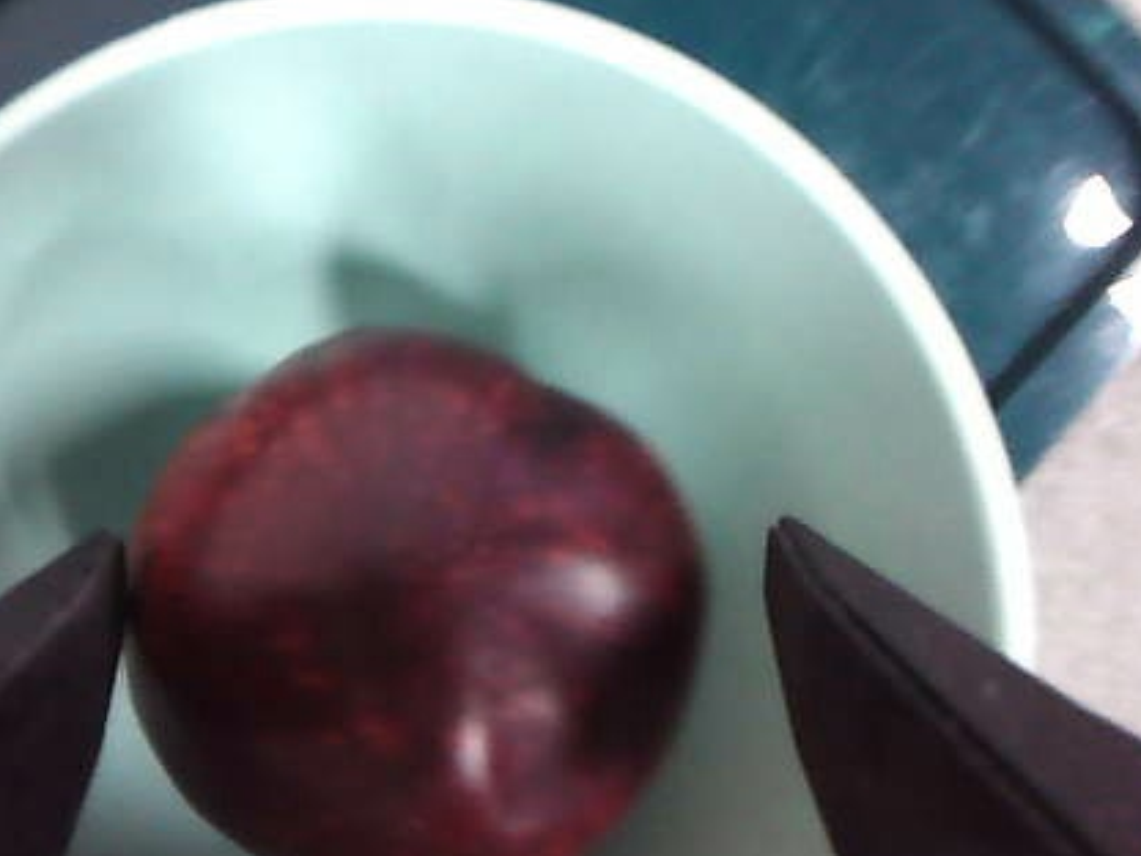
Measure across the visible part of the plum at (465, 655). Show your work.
True span ≈ 5.1 cm
Edges: (152, 489), (663, 760)
Apparent span = √((663 - 152)² + (760 - 489)²) = 578 px
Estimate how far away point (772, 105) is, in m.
0.195
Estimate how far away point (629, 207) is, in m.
0.149
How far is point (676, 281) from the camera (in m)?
0.152
